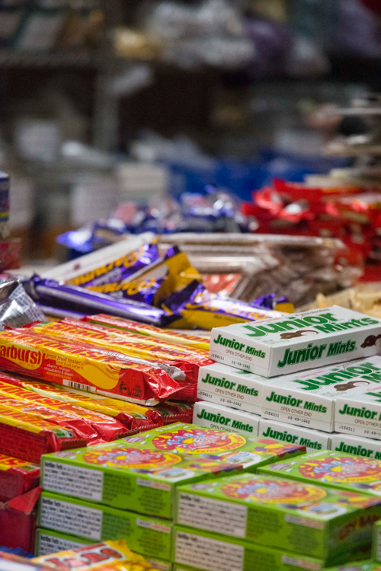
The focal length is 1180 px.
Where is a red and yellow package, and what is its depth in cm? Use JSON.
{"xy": [134, 350], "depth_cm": 95.5}
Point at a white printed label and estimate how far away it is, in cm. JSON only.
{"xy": [212, 515], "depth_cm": 74.5}
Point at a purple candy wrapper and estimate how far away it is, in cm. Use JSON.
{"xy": [93, 301], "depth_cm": 107.9}
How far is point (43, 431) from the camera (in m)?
0.815
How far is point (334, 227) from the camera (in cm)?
145.2
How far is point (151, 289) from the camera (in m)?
1.097
